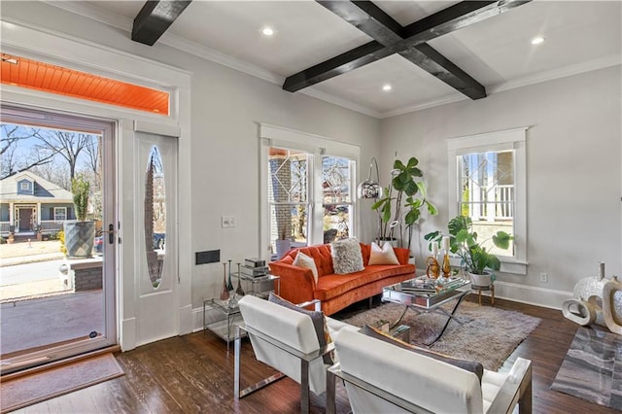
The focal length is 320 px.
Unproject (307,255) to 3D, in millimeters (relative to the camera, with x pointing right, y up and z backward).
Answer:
(-44, -626, -4219)

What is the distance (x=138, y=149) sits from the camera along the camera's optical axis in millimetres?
3164

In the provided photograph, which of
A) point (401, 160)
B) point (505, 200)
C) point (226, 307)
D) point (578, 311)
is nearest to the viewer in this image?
point (226, 307)

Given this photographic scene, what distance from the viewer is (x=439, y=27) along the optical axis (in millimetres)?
2873

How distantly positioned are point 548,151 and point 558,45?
1381 millimetres

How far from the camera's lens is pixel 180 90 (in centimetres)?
339

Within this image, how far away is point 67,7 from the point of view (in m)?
2.70

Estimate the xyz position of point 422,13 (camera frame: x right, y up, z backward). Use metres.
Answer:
(1.00, 1.74, -2.91)

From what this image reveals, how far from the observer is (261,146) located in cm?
414

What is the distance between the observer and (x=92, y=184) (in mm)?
2998

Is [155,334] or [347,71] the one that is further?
[347,71]

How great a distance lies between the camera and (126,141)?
120 inches

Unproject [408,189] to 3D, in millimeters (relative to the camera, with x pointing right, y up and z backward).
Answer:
(1586, 276, -5266)

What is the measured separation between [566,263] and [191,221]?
15.4ft

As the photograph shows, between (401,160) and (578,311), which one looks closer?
(578,311)

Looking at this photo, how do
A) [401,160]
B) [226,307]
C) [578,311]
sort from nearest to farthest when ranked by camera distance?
1. [226,307]
2. [578,311]
3. [401,160]

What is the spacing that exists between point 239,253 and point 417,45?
2.97 meters

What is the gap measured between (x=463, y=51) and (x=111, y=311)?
4.57m

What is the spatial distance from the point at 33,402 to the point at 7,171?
175 centimetres

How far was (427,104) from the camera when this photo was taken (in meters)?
5.41

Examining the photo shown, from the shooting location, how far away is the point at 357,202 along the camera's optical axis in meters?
5.71

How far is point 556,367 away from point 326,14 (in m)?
3.64

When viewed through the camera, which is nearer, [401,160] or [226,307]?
[226,307]
